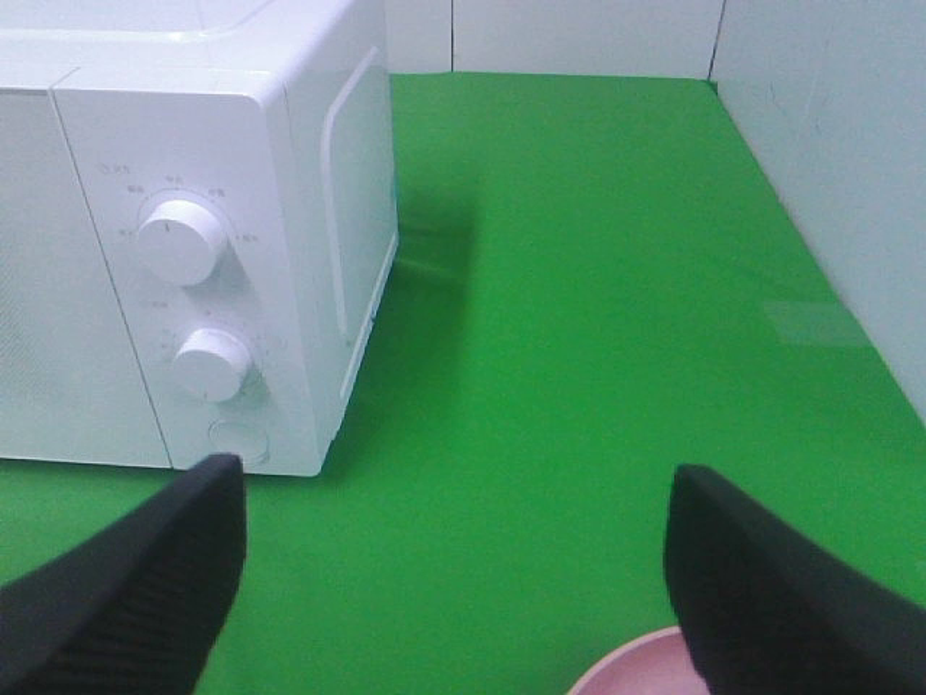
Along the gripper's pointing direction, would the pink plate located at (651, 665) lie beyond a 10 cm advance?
yep

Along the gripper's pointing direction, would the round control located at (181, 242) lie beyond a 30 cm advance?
nope

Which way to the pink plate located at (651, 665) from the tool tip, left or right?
right

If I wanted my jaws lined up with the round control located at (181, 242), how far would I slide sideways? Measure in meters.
left: 0.121 m

